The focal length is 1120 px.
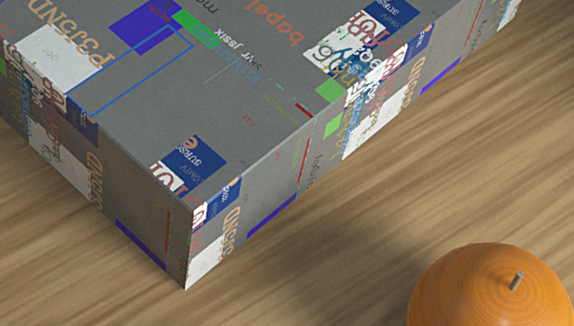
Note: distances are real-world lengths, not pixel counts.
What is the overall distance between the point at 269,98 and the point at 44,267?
0.111m

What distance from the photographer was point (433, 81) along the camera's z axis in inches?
20.36

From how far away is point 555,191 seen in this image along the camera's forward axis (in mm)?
495

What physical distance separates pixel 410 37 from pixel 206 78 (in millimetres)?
87

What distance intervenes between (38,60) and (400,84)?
0.154 m

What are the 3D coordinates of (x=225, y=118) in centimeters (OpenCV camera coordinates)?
(-2.3, -1.7, 42.2)

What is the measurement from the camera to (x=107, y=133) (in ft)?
1.348

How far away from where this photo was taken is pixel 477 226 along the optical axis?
1.572 feet

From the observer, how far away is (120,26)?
17.35 inches

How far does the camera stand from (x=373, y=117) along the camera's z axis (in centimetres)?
48.3

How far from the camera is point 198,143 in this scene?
16.28 inches

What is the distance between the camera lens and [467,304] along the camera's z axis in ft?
1.296

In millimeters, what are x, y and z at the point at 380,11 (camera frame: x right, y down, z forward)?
(39, -62, 464)

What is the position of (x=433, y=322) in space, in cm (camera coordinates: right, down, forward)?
(5.2, 5.7, 40.1)

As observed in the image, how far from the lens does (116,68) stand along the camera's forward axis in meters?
0.429
